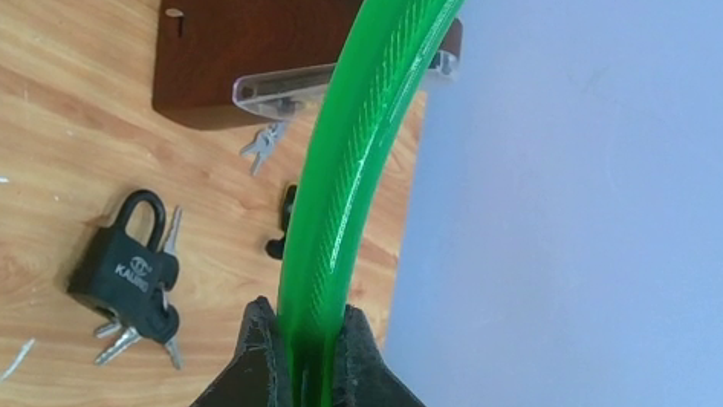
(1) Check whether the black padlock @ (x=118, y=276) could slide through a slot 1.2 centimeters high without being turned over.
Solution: No.
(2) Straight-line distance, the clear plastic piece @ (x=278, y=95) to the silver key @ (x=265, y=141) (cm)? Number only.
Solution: 14.2
